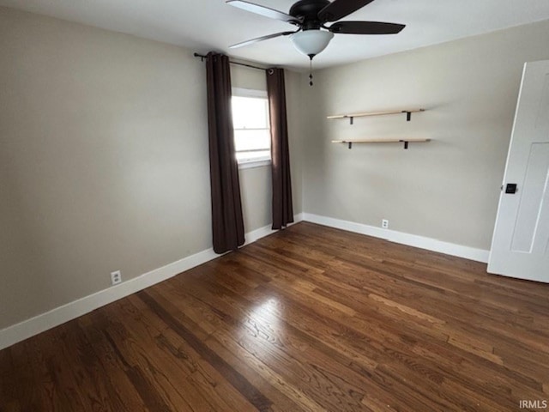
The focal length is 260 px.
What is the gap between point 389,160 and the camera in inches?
140

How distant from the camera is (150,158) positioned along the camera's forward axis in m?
2.65

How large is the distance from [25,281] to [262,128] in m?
3.03

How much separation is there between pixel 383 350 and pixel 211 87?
2.92 metres

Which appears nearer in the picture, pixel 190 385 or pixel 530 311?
pixel 190 385

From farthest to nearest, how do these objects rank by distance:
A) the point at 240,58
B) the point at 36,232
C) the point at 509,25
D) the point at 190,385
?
the point at 240,58
the point at 509,25
the point at 36,232
the point at 190,385

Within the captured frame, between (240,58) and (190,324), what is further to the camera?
(240,58)

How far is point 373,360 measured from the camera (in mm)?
1766

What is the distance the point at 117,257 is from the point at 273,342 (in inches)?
66.3

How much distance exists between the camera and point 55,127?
81.3 inches

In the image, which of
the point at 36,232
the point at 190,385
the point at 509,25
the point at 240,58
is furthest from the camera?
the point at 240,58

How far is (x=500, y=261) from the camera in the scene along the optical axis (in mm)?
2715

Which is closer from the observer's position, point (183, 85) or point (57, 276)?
point (57, 276)

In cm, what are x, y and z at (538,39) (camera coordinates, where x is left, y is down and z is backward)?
(-241, -151, -241)

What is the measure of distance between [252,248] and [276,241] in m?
0.39

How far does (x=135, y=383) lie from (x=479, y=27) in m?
4.01

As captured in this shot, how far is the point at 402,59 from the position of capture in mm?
3191

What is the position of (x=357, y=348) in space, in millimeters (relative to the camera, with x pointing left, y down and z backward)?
(-585, 1009, -1869)

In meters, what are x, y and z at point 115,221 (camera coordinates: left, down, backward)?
(1.49, 0.14, -2.48)

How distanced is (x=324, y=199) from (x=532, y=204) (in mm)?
2462

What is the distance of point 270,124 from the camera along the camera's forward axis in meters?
3.78

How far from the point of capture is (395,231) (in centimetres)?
367

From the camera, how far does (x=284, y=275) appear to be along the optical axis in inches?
115
